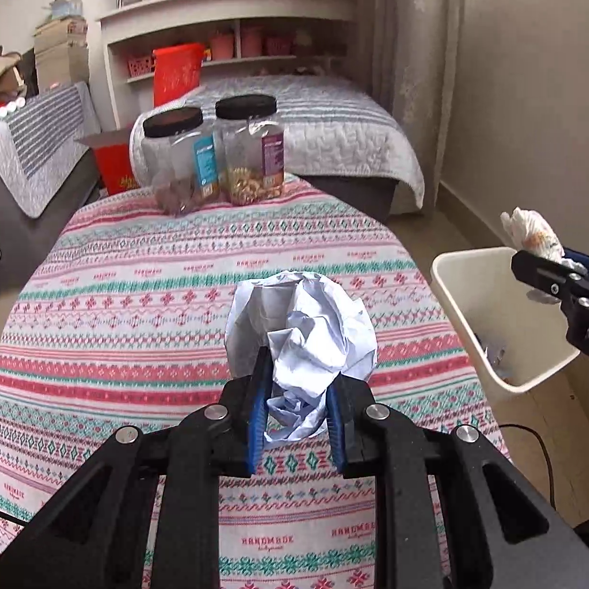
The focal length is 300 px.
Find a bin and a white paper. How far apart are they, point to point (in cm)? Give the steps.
Bin: pixel (481, 297), depth ≈ 46.8 cm
White paper: pixel (317, 331), depth ≈ 10.6 cm
Gap across the image ≈ 33.5 cm
Depth gap = 46.8 − 10.6 = 36.2 cm
Total distance = √(gap across the image² + depth gap²) = √(33.5² + 36.2²) = 49.3 cm
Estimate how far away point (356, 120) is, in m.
0.50
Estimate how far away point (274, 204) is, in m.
0.46
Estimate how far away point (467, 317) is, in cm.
51.3
